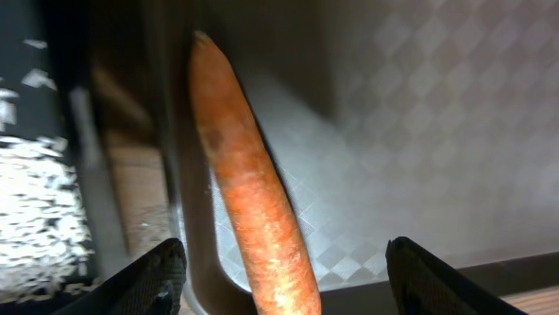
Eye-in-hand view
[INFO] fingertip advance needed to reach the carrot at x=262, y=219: 1.7 cm.
